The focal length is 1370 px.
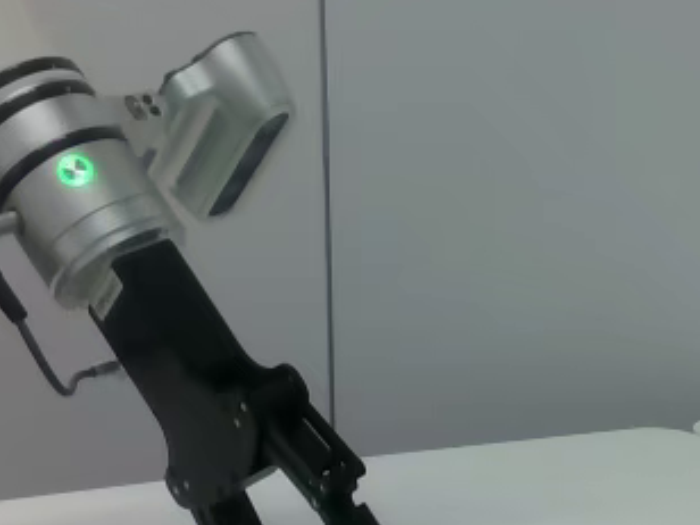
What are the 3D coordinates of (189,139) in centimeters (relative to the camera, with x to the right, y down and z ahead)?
(-7.1, -5.4, 62.4)

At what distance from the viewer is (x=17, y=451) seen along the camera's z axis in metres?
1.08

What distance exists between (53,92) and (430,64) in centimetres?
46.1

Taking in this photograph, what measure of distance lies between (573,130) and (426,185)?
117 millimetres

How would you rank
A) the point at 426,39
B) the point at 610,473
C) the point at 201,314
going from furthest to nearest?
the point at 426,39 → the point at 610,473 → the point at 201,314

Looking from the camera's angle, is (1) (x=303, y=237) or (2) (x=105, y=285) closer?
(2) (x=105, y=285)

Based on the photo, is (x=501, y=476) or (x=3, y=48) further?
(x=501, y=476)

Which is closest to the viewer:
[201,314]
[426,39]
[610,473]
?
[201,314]

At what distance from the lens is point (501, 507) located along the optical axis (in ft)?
2.45

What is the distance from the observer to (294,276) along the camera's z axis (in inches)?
41.35

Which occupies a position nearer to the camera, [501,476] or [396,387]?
[501,476]

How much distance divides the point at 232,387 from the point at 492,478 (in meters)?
0.29

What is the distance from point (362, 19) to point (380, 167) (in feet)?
0.36

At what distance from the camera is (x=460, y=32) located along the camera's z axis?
1.01 meters

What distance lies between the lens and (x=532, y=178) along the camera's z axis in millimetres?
1019

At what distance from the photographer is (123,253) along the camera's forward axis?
58.2cm

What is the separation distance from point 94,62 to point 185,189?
17.08 inches

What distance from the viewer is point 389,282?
1042mm

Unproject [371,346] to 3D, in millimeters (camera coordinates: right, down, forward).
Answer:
(16, 64, 1049)

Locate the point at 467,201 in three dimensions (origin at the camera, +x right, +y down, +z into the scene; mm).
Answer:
(87, -46, 1027)

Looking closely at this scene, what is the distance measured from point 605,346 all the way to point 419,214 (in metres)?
0.17

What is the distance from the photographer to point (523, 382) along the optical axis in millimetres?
1037

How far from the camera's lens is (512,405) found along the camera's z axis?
3.413ft
